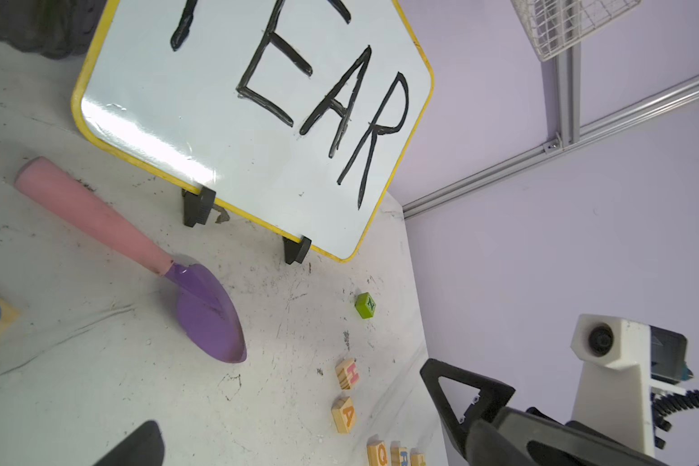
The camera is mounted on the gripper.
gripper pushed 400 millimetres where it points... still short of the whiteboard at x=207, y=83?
no
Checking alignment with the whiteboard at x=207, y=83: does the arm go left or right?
left
